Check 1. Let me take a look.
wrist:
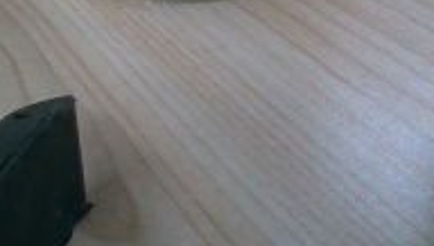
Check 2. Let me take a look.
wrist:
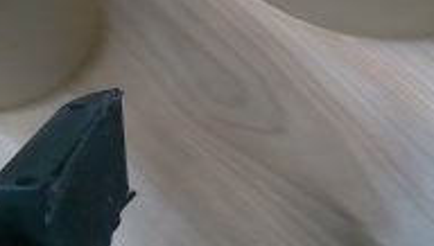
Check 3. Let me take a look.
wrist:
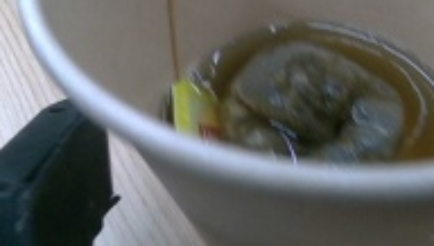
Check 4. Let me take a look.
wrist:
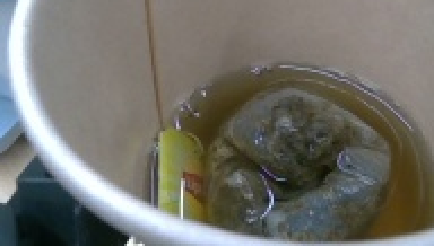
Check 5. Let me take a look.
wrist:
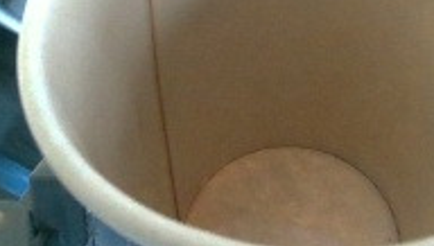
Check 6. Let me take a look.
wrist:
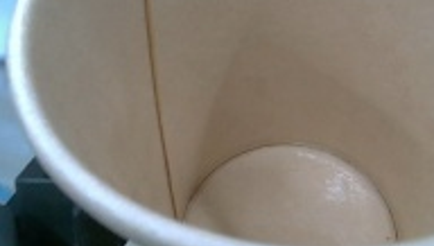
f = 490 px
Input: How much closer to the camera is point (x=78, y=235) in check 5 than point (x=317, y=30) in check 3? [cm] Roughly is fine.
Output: 4
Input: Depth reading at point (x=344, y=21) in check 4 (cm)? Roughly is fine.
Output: 11
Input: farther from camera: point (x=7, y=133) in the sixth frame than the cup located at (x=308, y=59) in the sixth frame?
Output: Yes
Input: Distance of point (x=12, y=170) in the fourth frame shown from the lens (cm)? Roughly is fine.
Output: 32
